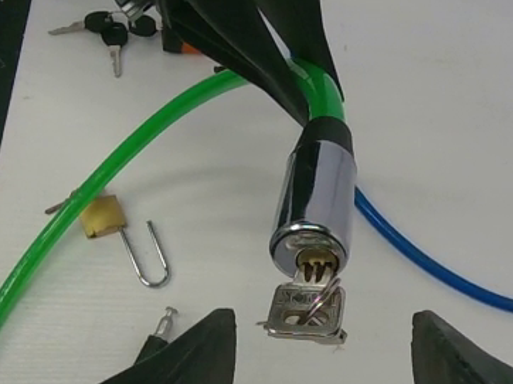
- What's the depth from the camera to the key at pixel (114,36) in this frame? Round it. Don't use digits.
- forty-eight centimetres
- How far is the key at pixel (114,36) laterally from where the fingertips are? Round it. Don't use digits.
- eighteen centimetres left
